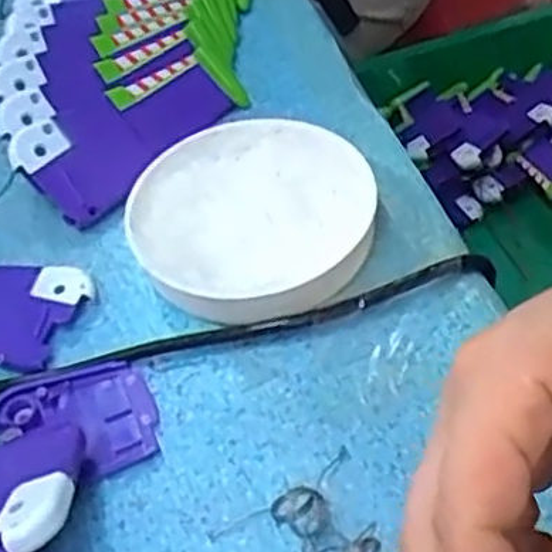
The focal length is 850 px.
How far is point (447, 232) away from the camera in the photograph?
379 mm

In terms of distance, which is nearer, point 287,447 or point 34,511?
point 34,511

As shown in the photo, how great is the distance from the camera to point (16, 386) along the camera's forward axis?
1.139 ft

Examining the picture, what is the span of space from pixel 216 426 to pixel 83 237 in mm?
123

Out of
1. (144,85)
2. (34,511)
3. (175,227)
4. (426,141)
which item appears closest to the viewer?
(34,511)

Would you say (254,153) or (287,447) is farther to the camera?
(254,153)

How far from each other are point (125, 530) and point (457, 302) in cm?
16.0

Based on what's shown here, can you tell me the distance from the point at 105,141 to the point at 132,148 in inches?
0.55

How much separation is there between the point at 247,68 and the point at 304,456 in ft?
0.770

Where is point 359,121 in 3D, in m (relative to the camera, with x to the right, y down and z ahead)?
(0.043, -0.078, 0.431)

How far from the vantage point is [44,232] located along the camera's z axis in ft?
1.336

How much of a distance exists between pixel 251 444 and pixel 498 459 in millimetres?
147

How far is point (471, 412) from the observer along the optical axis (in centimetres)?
19.9

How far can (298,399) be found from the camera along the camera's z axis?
332mm

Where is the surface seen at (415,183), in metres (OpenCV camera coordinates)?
(0.066, -0.044, 0.400)

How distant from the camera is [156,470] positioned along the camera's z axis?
0.324 meters

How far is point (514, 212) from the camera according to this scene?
2.462 ft

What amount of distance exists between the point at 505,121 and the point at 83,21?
42.3 centimetres

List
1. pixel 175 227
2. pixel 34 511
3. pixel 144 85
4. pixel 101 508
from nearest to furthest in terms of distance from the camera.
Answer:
pixel 34 511 < pixel 101 508 < pixel 175 227 < pixel 144 85

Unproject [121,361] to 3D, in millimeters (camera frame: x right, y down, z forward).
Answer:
(-64, 35, 352)

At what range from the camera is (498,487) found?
0.192 metres

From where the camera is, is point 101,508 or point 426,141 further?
point 426,141

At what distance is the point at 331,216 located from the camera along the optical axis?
0.360 meters
